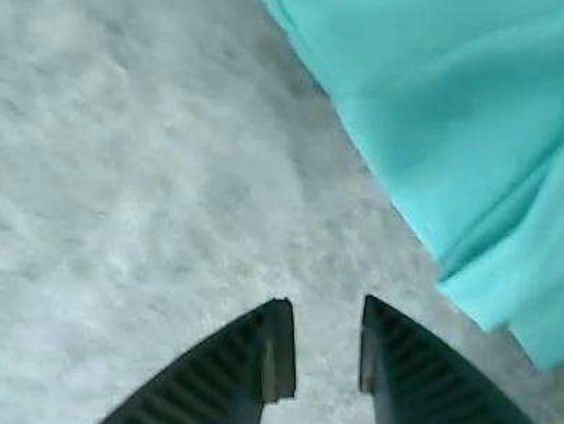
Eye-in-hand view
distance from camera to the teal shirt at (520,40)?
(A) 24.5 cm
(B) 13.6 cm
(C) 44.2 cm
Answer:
B
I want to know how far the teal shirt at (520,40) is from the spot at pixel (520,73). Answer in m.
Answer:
0.007 m
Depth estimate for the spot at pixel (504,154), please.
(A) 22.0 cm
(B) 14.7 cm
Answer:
B
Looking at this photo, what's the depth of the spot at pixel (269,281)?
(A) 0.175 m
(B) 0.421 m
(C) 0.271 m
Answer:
A
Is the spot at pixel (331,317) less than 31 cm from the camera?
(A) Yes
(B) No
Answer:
A
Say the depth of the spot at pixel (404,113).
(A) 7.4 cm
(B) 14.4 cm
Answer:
B
